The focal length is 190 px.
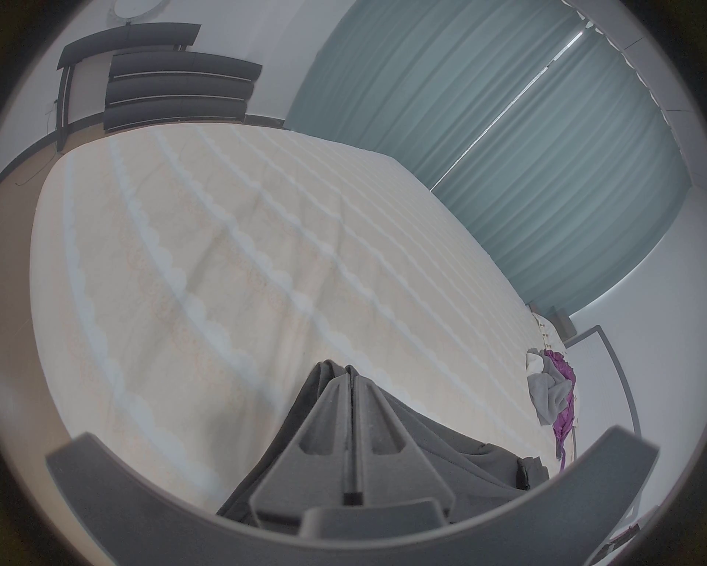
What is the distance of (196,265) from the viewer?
13.4 cm

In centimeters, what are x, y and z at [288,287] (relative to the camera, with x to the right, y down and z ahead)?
(-6.2, 0.4, 17.9)

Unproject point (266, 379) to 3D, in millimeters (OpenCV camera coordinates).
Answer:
(-64, 71, 124)

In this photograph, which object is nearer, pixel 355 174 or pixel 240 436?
pixel 240 436

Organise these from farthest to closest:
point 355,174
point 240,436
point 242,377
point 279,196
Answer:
point 355,174 → point 279,196 → point 242,377 → point 240,436

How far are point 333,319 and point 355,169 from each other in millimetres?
483

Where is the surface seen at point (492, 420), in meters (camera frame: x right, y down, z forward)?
(0.238, 0.234, 0.235)

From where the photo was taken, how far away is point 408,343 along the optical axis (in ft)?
0.74

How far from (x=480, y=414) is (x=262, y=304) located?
13.36 inches

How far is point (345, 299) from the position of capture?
0.21 m

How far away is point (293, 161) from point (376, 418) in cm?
42.6

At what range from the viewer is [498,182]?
3.428ft

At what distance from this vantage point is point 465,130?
3.238ft

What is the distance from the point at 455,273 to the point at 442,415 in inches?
14.28

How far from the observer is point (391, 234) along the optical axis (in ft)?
1.21

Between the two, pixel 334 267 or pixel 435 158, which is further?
pixel 435 158

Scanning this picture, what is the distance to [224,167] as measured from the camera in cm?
22.1

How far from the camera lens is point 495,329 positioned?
43.2cm

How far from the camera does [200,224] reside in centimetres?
15.5

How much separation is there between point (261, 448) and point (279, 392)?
0.137 feet

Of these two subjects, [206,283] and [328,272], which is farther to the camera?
[328,272]

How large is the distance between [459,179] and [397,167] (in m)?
0.60

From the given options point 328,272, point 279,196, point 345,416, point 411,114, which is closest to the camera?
point 345,416
